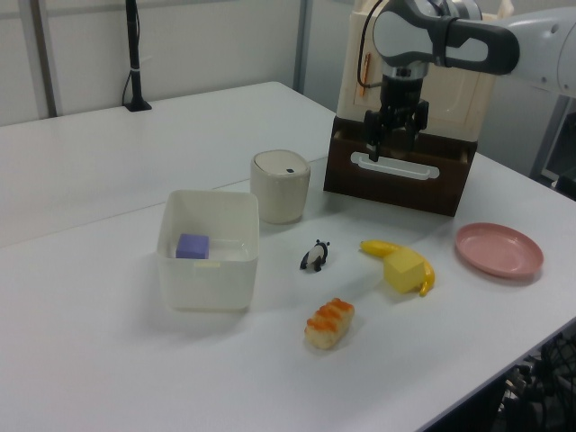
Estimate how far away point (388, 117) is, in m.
1.04
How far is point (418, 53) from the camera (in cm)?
80.8
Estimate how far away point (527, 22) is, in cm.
69.6
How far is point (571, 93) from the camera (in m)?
0.69
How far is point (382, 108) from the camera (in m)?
1.04
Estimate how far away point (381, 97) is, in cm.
103.7
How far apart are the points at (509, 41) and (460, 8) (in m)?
0.19
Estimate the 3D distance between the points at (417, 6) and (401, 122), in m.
0.28
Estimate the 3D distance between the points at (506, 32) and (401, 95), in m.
0.31
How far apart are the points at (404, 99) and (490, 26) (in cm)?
29.6
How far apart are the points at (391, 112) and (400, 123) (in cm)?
4.2
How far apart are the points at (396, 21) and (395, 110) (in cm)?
24.1
